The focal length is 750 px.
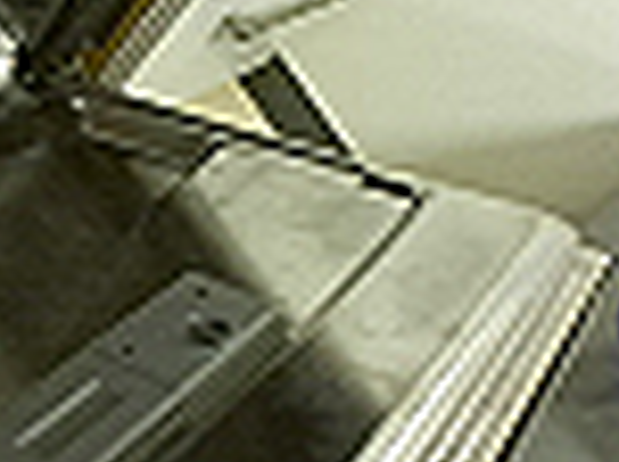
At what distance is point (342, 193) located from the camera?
0.465 meters

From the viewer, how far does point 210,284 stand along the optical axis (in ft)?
1.294

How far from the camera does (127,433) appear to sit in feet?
0.999

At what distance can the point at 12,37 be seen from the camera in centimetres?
71.7

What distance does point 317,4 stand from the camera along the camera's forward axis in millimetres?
985

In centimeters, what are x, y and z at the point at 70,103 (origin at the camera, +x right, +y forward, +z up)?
(-21.5, 67.5, 11.5)

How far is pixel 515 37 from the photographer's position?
1048mm

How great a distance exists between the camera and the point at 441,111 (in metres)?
1.146

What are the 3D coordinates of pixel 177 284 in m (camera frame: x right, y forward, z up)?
(-0.071, 0.401, -0.029)

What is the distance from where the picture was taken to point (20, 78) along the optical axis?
2.285ft

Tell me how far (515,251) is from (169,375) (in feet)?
0.647

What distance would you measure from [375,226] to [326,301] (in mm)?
73

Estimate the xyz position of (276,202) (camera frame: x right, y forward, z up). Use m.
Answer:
(-0.021, 0.469, 0.018)

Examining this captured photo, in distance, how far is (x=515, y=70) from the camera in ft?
3.501

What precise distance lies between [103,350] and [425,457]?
16.0cm

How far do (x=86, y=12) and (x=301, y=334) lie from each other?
19.83 inches

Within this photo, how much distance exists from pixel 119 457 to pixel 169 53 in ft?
1.988

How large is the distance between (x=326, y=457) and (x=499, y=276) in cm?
14.8
